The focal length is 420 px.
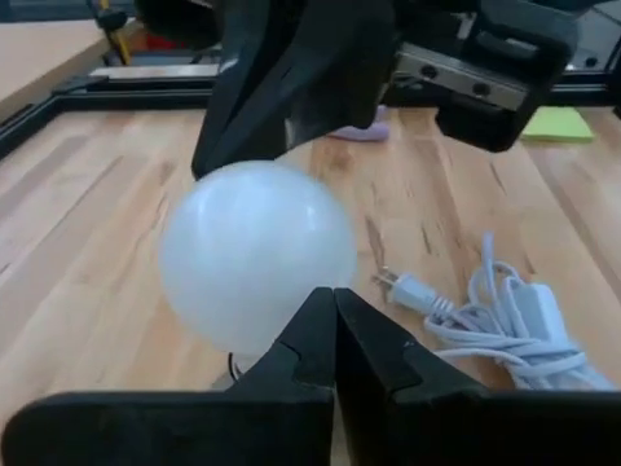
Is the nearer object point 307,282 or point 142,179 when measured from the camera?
point 307,282

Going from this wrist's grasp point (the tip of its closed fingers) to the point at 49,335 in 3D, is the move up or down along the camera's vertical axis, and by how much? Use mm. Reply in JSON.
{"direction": "down", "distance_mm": 48}

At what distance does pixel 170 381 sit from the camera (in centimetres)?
24.3

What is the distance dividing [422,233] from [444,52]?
0.659 ft

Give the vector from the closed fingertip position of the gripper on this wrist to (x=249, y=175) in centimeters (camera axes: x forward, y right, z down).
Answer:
(1.7, -2.6, -3.7)

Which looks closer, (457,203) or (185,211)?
(185,211)

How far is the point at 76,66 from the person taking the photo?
0.74 m

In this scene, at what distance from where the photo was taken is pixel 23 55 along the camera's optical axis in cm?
74.8

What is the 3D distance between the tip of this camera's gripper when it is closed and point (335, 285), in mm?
14

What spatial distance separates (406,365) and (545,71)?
0.12 metres

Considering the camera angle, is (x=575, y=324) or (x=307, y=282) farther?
(x=575, y=324)

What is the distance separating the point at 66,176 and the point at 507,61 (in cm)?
42.9

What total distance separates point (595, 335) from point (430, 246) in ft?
0.39

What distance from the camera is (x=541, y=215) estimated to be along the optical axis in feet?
1.16

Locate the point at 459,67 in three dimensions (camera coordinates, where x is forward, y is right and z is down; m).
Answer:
(0.154, 0.054, -0.060)

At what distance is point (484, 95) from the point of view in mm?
158

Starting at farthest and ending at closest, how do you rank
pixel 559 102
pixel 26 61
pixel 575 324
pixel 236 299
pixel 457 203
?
pixel 26 61 > pixel 559 102 > pixel 457 203 > pixel 575 324 > pixel 236 299

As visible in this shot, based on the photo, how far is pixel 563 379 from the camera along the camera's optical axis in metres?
0.21

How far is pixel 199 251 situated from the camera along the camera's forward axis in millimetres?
119

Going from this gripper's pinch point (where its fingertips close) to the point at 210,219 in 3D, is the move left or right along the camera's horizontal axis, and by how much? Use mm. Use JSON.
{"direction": "left", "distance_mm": 36}

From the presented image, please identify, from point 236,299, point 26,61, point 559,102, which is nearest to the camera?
point 236,299

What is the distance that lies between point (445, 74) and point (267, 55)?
6.7 centimetres

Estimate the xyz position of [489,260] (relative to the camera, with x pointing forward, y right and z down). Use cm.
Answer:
(28.5, 12.0, 1.9)

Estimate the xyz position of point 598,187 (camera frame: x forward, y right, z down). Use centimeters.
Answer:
(38.2, 25.9, -4.1)

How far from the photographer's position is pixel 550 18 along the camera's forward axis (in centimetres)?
12.9

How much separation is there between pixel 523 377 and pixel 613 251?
0.545 feet

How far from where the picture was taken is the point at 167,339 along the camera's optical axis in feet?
0.87
